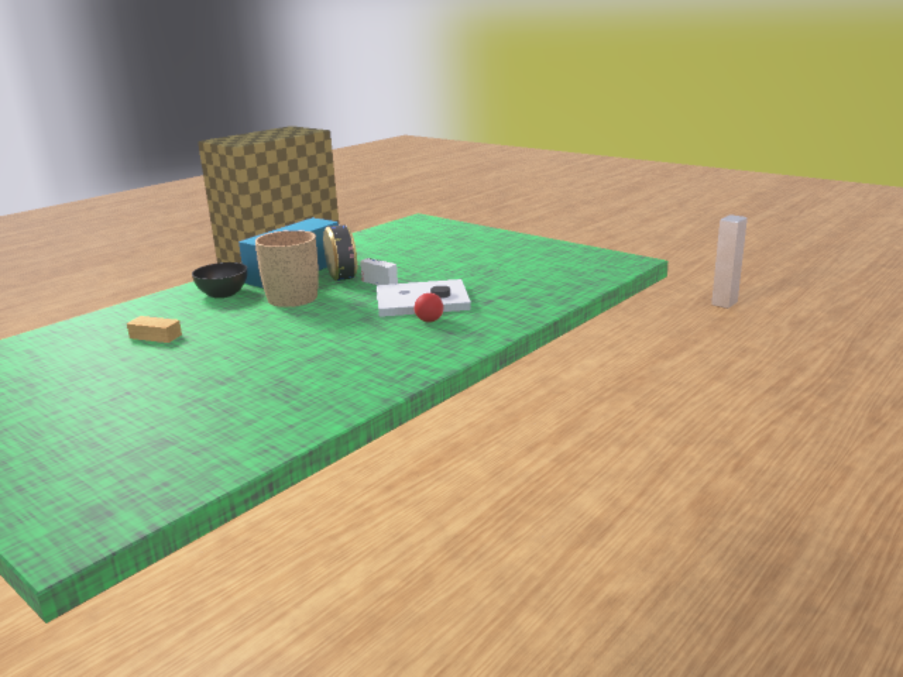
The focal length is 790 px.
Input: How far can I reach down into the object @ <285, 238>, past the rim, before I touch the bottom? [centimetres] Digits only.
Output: 8.9
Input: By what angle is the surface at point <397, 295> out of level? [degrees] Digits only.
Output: 3
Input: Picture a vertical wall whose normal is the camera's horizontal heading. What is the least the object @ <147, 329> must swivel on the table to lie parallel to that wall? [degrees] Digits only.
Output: 19
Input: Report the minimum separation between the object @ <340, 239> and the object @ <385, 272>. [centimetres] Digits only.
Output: 0.7
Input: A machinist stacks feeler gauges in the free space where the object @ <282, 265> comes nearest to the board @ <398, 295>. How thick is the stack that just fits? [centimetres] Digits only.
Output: 8.6
